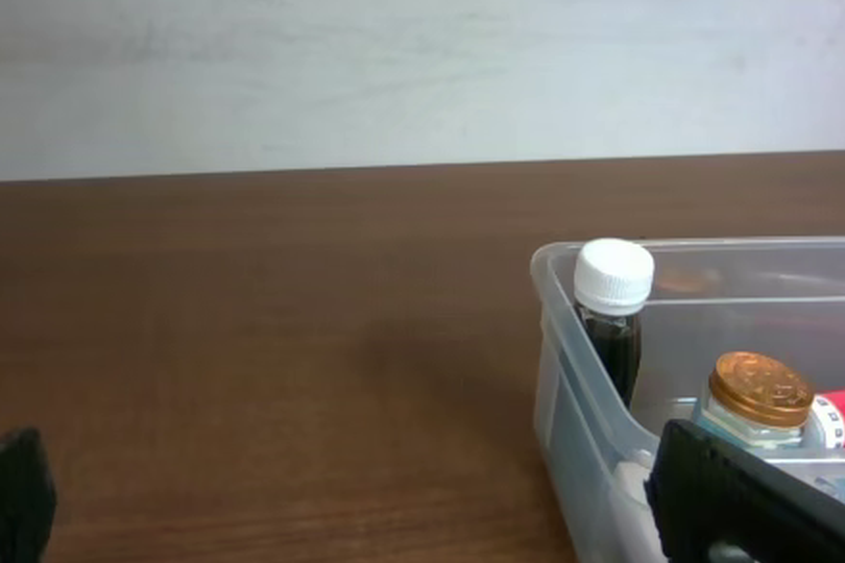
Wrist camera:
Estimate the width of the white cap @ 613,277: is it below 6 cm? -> Yes.
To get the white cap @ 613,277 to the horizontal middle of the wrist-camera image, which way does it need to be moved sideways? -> Left.
